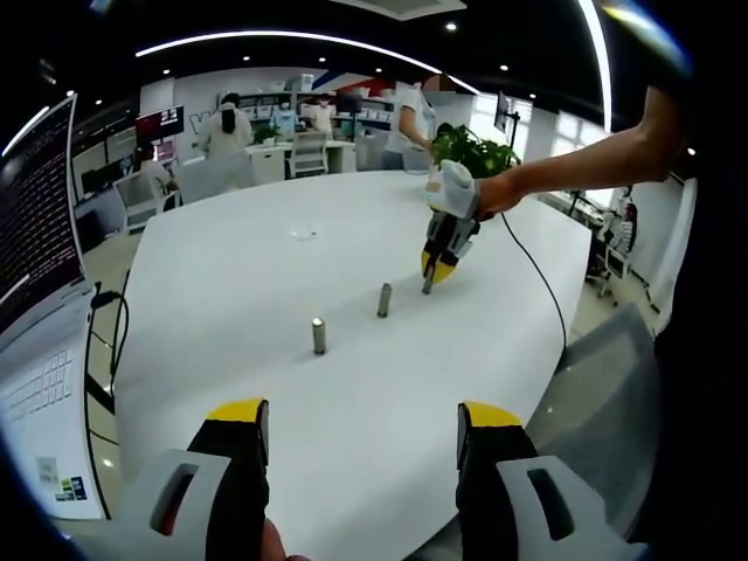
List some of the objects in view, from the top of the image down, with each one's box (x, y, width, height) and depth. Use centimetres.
black computer monitor: [335, 92, 27, 24]; 321.9 cm
black computer monitor: [494, 92, 14, 40]; 153.2 cm
green potted plant: [432, 124, 89, 55]; 71.1 cm
green potted plant: [254, 124, 26, 21]; 280.8 cm
white office chair: [286, 132, 42, 47]; 268.2 cm
white desk: [183, 140, 173, 45]; 244.4 cm
white office chair: [176, 151, 81, 54]; 91.1 cm
white desk: [116, 172, 474, 389]; 40.4 cm
silver metal cylinder: [378, 283, 14, 35]; 35.0 cm
silver metal cylinder: [312, 318, 14, 37]; 28.2 cm

